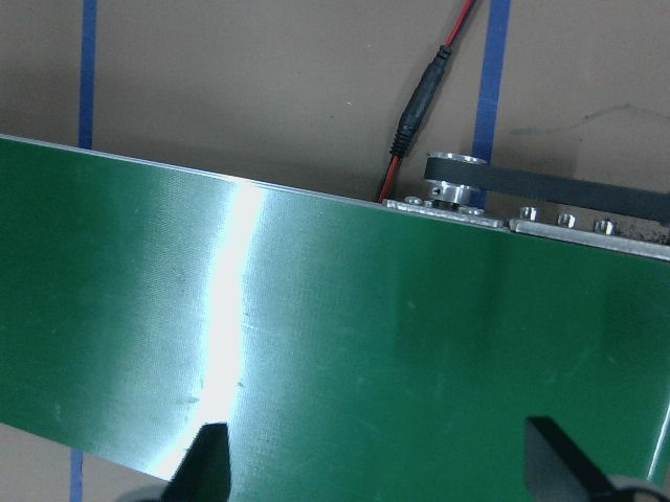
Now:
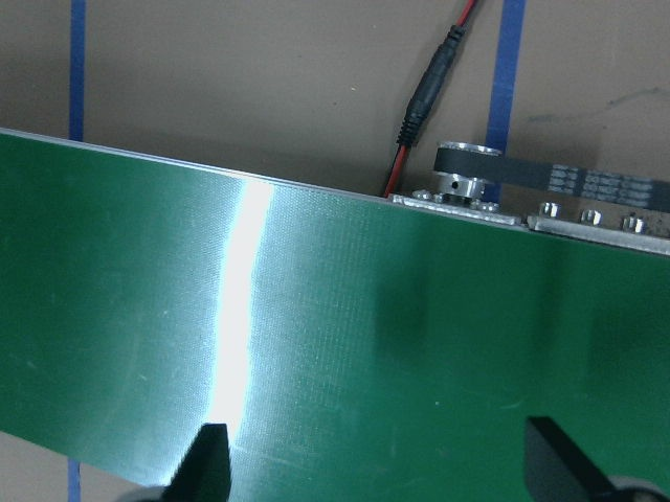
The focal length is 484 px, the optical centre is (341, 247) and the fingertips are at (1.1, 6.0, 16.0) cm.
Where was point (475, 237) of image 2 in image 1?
[462, 238]
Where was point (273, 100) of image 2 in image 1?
[272, 113]
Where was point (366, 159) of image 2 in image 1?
[361, 167]
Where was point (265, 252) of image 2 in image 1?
[257, 252]
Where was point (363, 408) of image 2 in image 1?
[355, 404]
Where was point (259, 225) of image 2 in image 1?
[251, 227]
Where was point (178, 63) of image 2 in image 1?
[184, 77]
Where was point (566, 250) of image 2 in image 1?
[544, 249]
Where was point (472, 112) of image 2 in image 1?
[459, 125]
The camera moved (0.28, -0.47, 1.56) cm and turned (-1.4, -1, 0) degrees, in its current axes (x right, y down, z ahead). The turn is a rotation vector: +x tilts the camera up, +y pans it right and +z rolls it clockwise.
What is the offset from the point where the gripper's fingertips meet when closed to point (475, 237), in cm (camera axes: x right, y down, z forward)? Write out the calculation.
In image 1: (462, 238)
Lens distortion: small
With the camera's turn undone = (462, 238) rotated by (1.4, 1, 0) degrees = (471, 226)
Shift in y = 226 - 237 = -11 px
Pixels from centre = 226 - 247 = -21 px
Depth = (focal length · move down - pixels from centre · move ahead) / shift = (484 · (-0.47) - (-21) · 1.56) / (-11) = (-227.48 - (-32.76)) / (-11) = -194.72 / (-11) = 17.7 cm
Right of the camera = (x - centre x) · depth / focal length = (475 - 341) · 17.7 / 484 = 4.9 cm
Down from the camera = (y - centre y) · depth / focal length = (237 - 247) · 17.7 / 484 = -0.4 cm
Offset = (right, down, depth) - fingertips = (4.9, -0.4, 17.7) - (1.1, 6.0, 16.0) = (3.8, -6.4, 1.7) cm
Between the fingers? no
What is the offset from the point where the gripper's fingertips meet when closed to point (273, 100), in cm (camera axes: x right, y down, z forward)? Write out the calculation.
In image 1: (272, 113)
Lens distortion: small
With the camera's turn undone = (272, 113) rotated by (1.4, 1, 0) degrees = (280, 101)
Shift in x = 280 - 273 = 7 px, too small to triangulate
Depth ≈ 25.9 cm
Right of the camera = (x - centre x) · depth / focal length = (273 - 341) · 25.9 / 484 = -3.6 cm
Down from the camera = (y - centre y) · depth / focal length = (100 - 247) · 25.9 / 484 = -7.9 cm
Offset = (right, down, depth) - fingertips = (-3.6, -7.9, 25.9) - (1.1, 6.0, 16.0) = (-4.7, -13.9, 9.9) cm
Between the fingers? no
